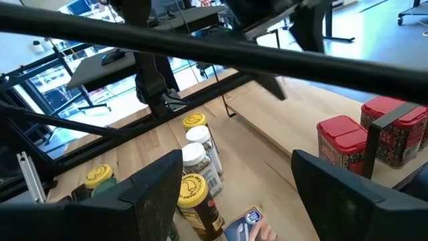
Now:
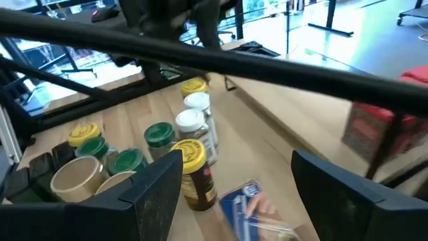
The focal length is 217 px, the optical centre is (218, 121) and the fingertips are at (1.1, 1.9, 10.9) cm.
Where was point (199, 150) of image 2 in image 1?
[200, 184]
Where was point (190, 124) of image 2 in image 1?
[192, 158]
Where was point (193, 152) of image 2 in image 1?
[195, 187]
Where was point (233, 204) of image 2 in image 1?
[236, 233]
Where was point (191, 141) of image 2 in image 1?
[193, 176]
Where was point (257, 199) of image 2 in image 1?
[259, 227]
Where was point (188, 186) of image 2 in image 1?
[194, 218]
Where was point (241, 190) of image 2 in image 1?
[244, 218]
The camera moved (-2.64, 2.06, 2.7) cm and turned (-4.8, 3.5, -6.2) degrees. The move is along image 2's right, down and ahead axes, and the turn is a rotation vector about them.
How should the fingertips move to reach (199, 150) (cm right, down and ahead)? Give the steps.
Same point in image 1: (200, 184)
Lens distortion: small
Corrected for the turn = (200, 184) rotated by (4.8, -3.5, 6.2) degrees = (181, 162)
Disparity in x = 181 − 199 = -18 px
Pixels from centre = 181 − 218 = -37 px
Depth = (focal length × move right − pixels from centre × move ahead) ÷ disparity = (217 × (-2.64) − (-37) × 2.7) ÷ (-18) = (-572.88 − (-99.9)) ÷ (-18) = -472.98 ÷ (-18) = 26.3 cm
Right of the camera = (x − centre x) × depth ÷ focal length = (199 − 218) × 26.3 ÷ 217 = -2.3 cm
Down from the camera = (y − centre y) × depth ÷ focal length = (150 − 121) × 26.3 ÷ 217 = 3.5 cm
Offset = (right, down, depth) − fingertips = (-2.3, 3.5, 26.3) − (1.1, 1.9, 10.9) = (-3.4, 1.6, 15.4) cm
Between the fingers? no
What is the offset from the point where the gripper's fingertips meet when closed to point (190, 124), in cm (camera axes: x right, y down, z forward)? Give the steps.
Same point in image 1: (192, 158)
Lens distortion: small
Corrected for the turn = (192, 158) rotated by (4.8, -3.5, 6.2) degrees = (176, 136)
Disparity in x = 176 − 190 = -14 px
Pixels from centre = 176 − 218 = -42 px
Depth = (focal length × move right − pixels from centre × move ahead) ÷ disparity = (217 × (-2.64) − (-42) × 2.7) ÷ (-14) = (-572.88 − (-113.4)) ÷ (-14) = -459.48 ÷ (-14) = 32.8 cm
Right of the camera = (x − centre x) × depth ÷ focal length = (190 − 218) × 32.8 ÷ 217 = -4.2 cm
Down from the camera = (y − centre y) × depth ÷ focal length = (124 − 121) × 32.8 ÷ 217 = 0.5 cm
Offset = (right, down, depth) − fingertips = (-4.2, 0.5, 32.8) − (1.1, 1.9, 10.9) = (-5.3, -1.4, 21.9) cm
Between the fingers? no
